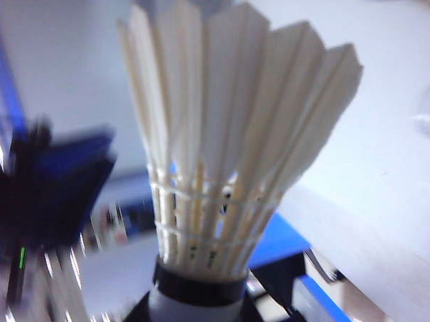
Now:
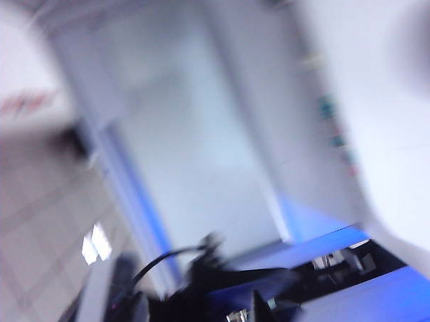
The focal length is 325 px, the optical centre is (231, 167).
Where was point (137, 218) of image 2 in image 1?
[2, 109]
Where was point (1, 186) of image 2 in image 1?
out of view
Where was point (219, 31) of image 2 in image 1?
out of view
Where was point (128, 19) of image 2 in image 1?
out of view
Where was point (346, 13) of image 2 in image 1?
out of view
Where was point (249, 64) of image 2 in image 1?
out of view
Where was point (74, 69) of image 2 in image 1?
out of view
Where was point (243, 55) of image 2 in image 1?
out of view
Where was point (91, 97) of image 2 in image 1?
out of view
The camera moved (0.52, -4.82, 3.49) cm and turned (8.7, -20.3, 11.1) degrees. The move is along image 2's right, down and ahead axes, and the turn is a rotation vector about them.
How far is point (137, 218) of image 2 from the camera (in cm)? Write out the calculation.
Same point in image 1: (2, 109)
Lens distortion: small
Without the rotation = (2, 109) rotated by (-8.7, 20.3, -11.1) degrees = (144, 192)
Shift in y = 192 - 218 = -26 px
Pixels from centre = 192 - 167 = 25 px
Depth = (focal length * move down - pixels from centre * move ahead) / shift = (325 * (-4.82) - 25 * 3.49) / (-26) = (-1566.5 - 87.25) / (-26) = -1653.75 / (-26) = 63.6 cm
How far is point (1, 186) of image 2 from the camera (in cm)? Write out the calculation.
Same point in image 1: out of view, so can't triangulate
Depth ~ 238.4 cm
